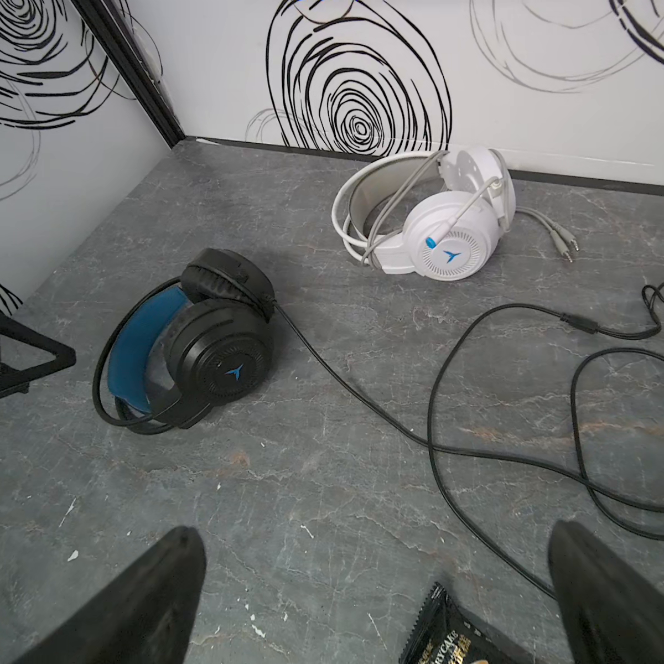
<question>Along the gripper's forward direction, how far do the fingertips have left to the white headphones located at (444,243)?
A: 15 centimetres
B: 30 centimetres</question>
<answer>B</answer>
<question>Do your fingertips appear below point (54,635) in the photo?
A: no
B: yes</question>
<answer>A</answer>
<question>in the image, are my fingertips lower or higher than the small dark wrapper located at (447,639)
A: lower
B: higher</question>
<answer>B</answer>
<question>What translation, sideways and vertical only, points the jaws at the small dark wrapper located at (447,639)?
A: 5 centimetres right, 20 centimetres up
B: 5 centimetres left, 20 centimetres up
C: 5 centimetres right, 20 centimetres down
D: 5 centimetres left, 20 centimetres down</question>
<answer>C</answer>
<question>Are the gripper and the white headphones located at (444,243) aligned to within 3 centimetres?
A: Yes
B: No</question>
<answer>B</answer>
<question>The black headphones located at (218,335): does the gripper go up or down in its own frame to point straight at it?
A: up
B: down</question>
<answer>B</answer>
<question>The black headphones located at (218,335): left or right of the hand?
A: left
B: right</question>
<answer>A</answer>
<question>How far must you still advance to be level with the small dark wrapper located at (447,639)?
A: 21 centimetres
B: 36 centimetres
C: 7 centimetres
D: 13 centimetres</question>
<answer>C</answer>
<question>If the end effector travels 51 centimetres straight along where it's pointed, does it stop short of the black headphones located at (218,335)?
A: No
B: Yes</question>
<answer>A</answer>
